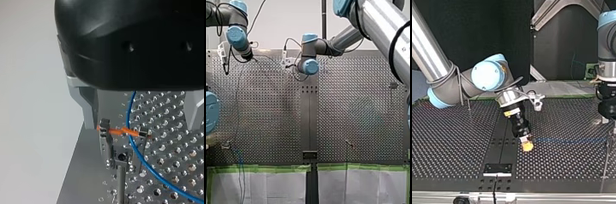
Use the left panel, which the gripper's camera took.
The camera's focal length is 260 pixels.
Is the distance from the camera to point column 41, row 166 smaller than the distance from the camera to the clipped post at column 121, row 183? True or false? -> false
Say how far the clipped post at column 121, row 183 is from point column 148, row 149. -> 111 mm
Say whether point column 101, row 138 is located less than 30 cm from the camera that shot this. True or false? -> true
